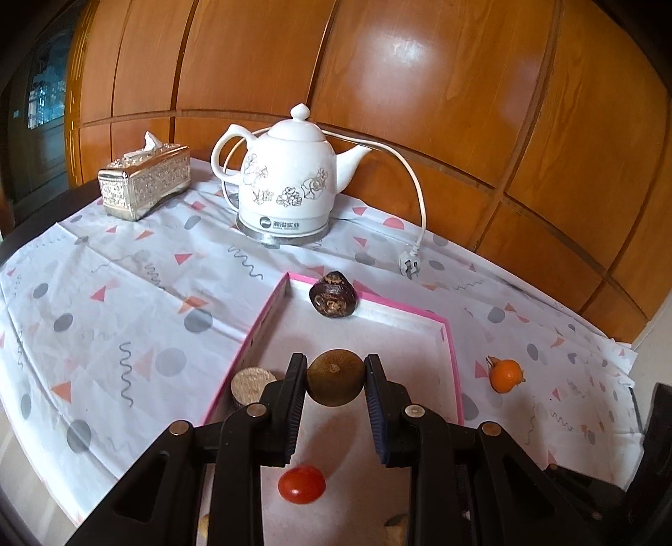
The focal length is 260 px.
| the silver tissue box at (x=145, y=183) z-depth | 12.6 inches |
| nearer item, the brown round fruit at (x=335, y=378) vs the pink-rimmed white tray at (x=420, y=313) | the brown round fruit |
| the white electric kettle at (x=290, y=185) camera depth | 12.0 inches |
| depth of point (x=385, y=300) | 10.7 inches |
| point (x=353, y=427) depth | 7.3 inches |
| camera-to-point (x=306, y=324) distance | 10.1 inches |
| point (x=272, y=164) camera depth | 11.5 inches |
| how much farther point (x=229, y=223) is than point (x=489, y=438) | 12.4 inches |
